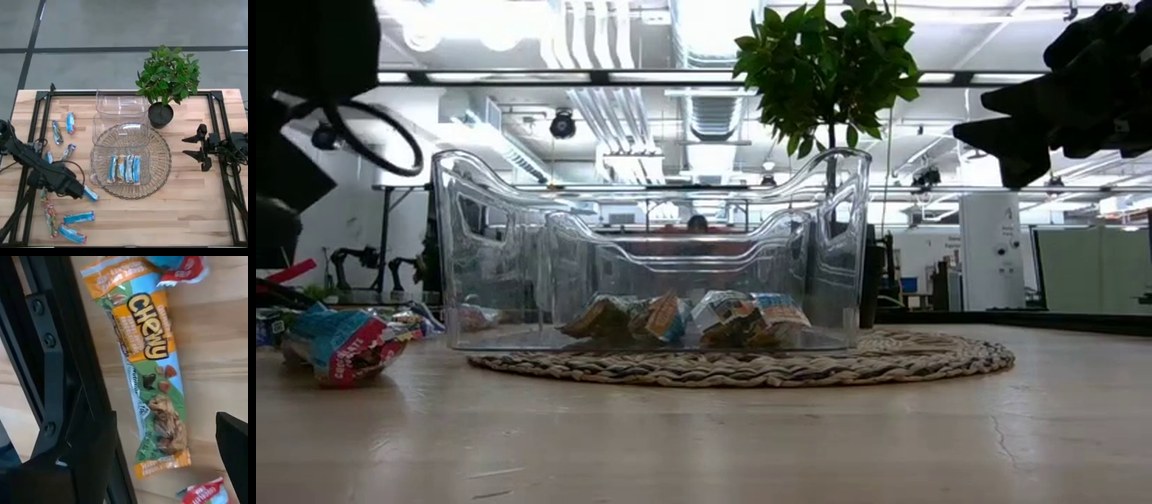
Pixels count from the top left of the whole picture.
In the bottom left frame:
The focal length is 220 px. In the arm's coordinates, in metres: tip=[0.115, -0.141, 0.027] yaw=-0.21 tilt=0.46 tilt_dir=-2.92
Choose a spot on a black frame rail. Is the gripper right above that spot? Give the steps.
Black frame rail: pixel (54, 359)
Going straight down, the gripper lands at: (179, 398)
Error right in the image ≈ -0.074 m
Error up in the image ≈ 0.016 m
Image right, in the arm's axes = (cos(yaw), sin(yaw)) = (cos(-0.21), sin(-0.21)) = (0.978, -0.208)
Image up, in the arm's axes = (-sin(yaw), cos(yaw)) = (0.208, 0.978)
Move = error right · image right + error up · image up = -0.074 · (0.978, -0.208) + 0.016 · (0.208, 0.978) = (-0.069, 0.031) m
Target = tip + move = (0.115, -0.141) + (-0.069, 0.031) = (0.046, -0.110) m
Distance to move = √((-0.069)² + 0.031²) = 0.076 m
Lined up (within 0.02 m)? 0.076 ≥ 0.02, so no
